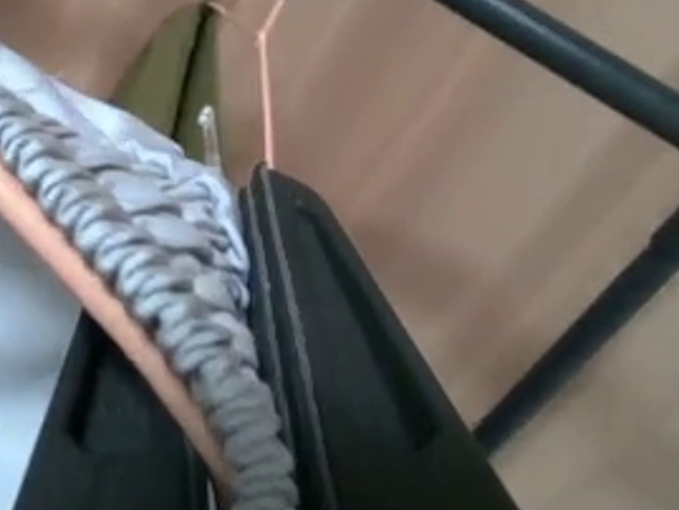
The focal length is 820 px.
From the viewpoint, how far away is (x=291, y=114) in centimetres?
72.9

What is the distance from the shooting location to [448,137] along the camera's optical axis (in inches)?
28.33

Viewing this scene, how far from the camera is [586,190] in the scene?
736 millimetres

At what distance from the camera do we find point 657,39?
66.1 cm

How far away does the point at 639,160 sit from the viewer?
72.2 centimetres

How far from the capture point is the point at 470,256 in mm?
775

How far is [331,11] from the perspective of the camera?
0.68 meters

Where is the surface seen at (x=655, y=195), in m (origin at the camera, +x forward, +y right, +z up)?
(0.742, 0.252, 0.050)

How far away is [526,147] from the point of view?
0.71 meters

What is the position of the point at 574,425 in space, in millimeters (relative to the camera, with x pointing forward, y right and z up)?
(869, 220, -166)

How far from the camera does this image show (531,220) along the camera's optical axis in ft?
2.46

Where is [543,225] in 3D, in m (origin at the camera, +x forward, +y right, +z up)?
(0.755, 0.168, 0.026)
